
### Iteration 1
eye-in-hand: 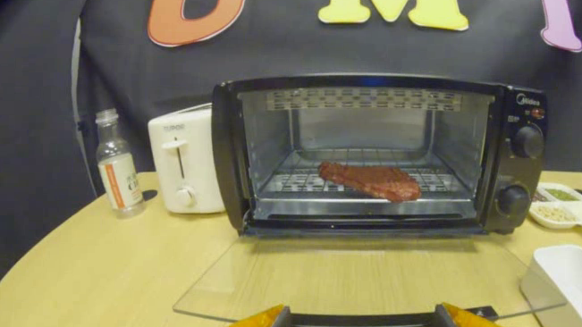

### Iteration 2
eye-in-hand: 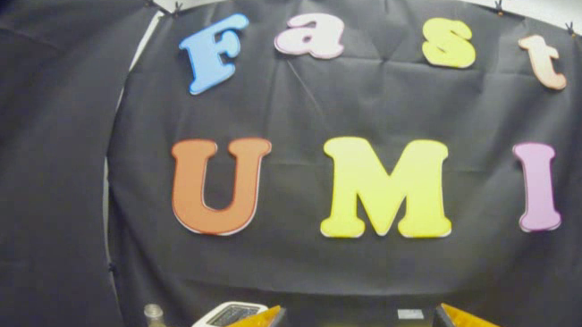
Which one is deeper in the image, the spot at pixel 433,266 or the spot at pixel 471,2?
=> The spot at pixel 471,2.
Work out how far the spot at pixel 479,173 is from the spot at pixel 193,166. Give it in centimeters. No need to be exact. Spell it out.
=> Eighty-two centimetres.
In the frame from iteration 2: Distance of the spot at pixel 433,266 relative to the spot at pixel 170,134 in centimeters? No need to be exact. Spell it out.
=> Eighty-nine centimetres.
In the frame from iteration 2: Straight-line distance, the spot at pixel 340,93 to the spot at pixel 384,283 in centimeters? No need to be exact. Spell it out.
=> Sixty-one centimetres.
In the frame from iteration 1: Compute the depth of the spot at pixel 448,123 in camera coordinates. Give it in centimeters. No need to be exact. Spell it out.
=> Thirty-five centimetres.
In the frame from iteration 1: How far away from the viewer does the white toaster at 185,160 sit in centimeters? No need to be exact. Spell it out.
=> Thirty-eight centimetres.
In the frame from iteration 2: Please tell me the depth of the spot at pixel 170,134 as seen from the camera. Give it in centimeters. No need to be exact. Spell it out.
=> Eighty-eight centimetres.
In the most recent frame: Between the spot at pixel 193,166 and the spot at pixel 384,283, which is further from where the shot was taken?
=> The spot at pixel 193,166.
